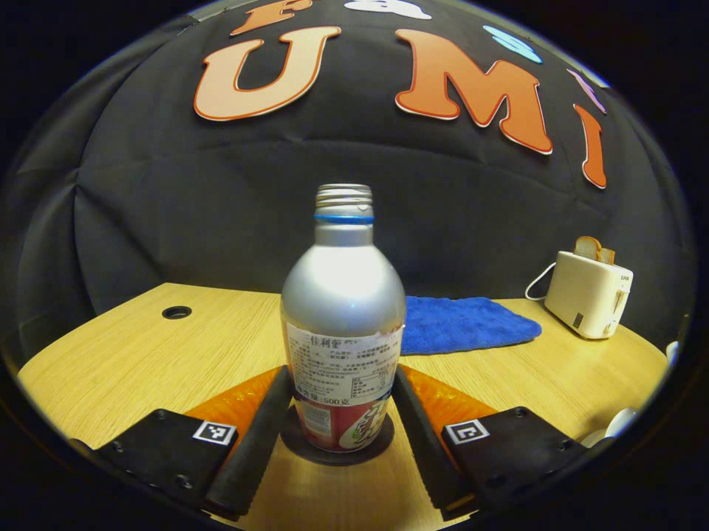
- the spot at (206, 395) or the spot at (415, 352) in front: the spot at (206, 395)
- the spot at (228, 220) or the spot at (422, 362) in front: the spot at (422, 362)
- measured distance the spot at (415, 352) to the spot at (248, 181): 39.8 centimetres
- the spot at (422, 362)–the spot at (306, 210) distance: 31.7 centimetres
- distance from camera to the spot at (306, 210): 38.6 centimetres
